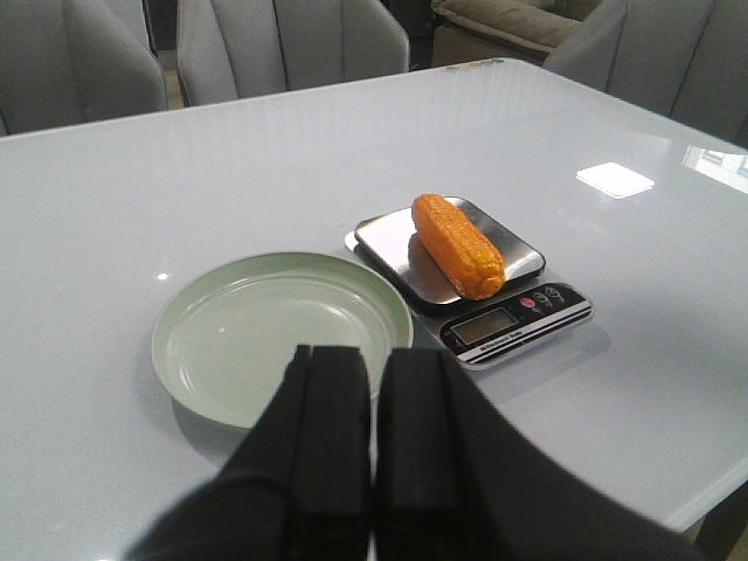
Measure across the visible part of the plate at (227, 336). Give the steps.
Actual span ≈ 19.5 cm
Edges: (153, 365), (406, 305)
Apparent span = √((406 - 153)² + (365 - 305)²) = 260 px
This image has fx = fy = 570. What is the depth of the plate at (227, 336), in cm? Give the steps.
Depth = focal length × actual span / apparent span = 570 × 19.5 / 260 = 42.8 cm
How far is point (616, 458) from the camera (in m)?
0.395
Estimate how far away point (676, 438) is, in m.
0.411
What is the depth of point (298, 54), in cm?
121.2
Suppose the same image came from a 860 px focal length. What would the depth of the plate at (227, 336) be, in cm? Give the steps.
Depth = focal length × actual span / apparent span = 860 × 19.5 / 260 = 64.5 cm
